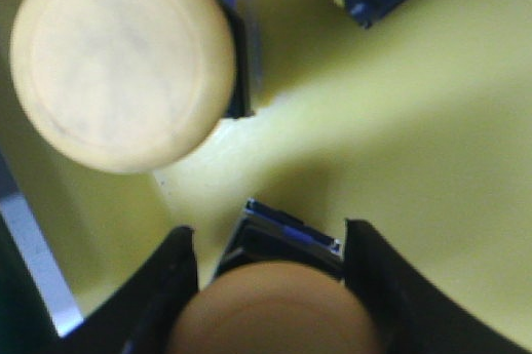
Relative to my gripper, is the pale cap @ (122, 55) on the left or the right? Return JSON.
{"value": "left"}
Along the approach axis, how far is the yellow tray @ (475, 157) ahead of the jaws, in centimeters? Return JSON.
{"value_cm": 4.7}
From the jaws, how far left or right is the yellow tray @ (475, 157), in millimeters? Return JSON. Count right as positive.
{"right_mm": 61}
